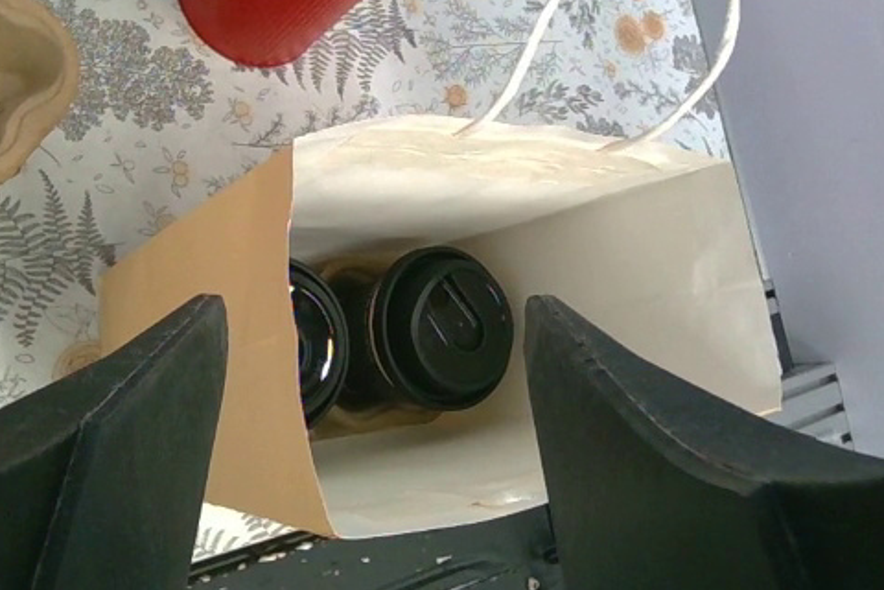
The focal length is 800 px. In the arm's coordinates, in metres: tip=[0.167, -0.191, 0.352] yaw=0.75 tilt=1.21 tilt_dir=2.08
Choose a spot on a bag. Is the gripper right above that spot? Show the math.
Bag: pixel (601, 222)
Spot straight below the gripper: (49, 376)
Error right in the image ≈ 0.223 m
Error up in the image ≈ 0.075 m
Image right, in the arm's axes = (cos(yaw), sin(yaw)) = (cos(0.75), sin(0.75)) = (0.732, 0.682)
Image up, in the arm's axes = (-sin(yaw), cos(yaw)) = (-0.682, 0.732)
Move = error right * image right + error up * image up = 0.223 * (0.732, 0.682) + 0.075 * (-0.682, 0.732) = (0.112, 0.207) m
Target = tip + move = (0.167, -0.191) + (0.112, 0.207) = (0.279, 0.016) m
Length of the move = sqrt(0.112^2 + 0.207^2) = 0.235 m
Lined up (within 0.02 m)? 0.235 >= 0.02, so no
